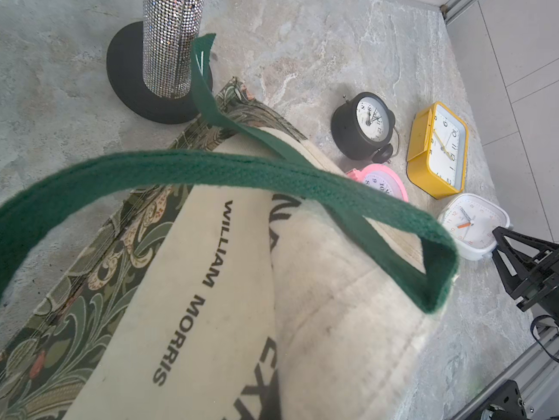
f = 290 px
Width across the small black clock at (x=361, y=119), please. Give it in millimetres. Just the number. 97
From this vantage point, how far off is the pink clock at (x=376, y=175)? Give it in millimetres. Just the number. 433
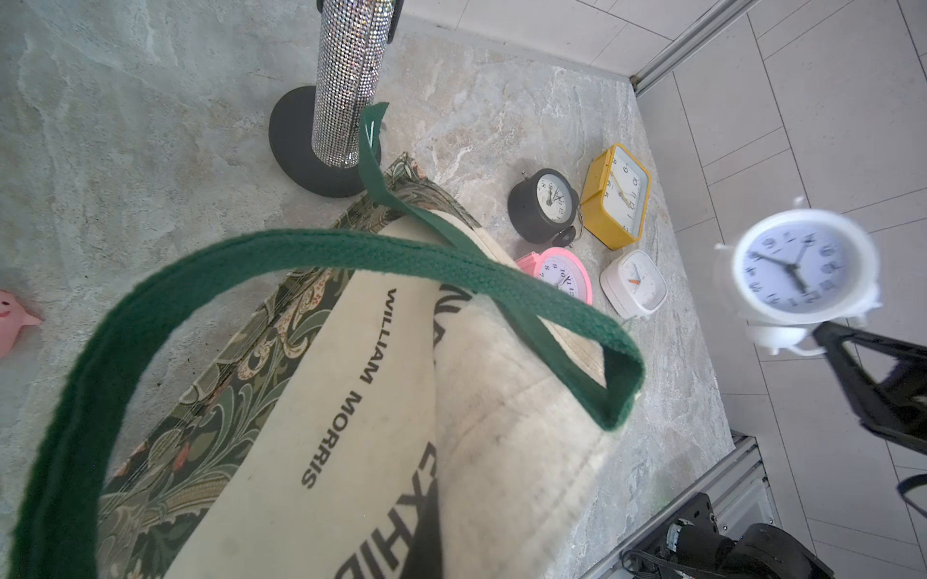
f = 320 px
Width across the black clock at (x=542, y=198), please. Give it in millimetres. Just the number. 100
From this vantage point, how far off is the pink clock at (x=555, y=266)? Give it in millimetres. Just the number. 455
